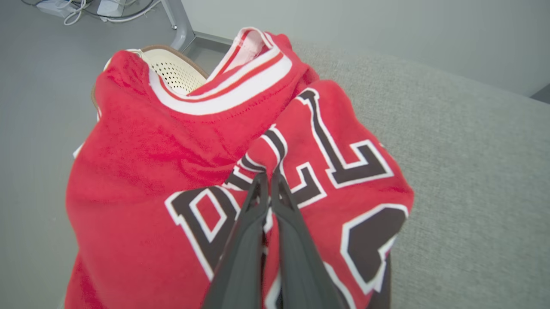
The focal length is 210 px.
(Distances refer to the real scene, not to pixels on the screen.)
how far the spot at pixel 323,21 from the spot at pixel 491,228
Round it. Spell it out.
fifty-two centimetres
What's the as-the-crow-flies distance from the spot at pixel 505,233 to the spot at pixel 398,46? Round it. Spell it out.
forty-eight centimetres
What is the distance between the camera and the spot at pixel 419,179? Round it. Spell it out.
sixteen centimetres
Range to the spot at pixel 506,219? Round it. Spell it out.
fourteen centimetres
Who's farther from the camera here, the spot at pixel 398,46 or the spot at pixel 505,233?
the spot at pixel 398,46
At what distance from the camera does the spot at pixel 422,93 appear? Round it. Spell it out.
twenty centimetres
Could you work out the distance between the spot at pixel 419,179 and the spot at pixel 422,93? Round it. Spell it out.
ten centimetres
